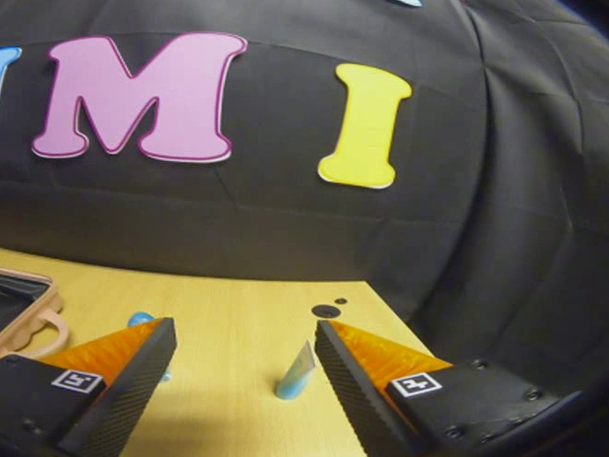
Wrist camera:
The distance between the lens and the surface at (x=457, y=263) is 76.7 cm.
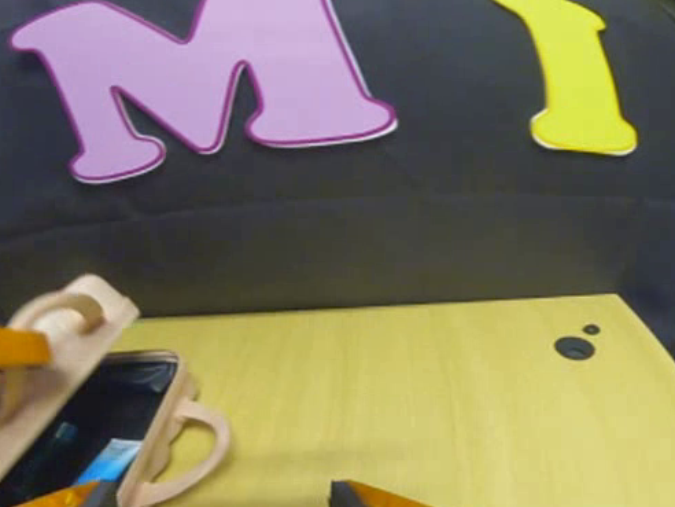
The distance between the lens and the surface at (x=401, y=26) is 42.7 cm.
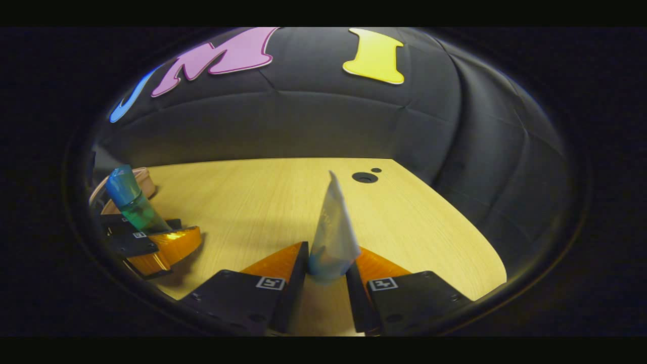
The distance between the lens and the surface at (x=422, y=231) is 19.6 cm.
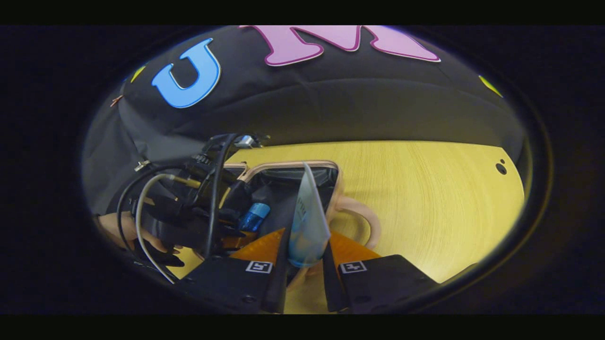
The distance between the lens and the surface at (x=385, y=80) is 20.9 cm.
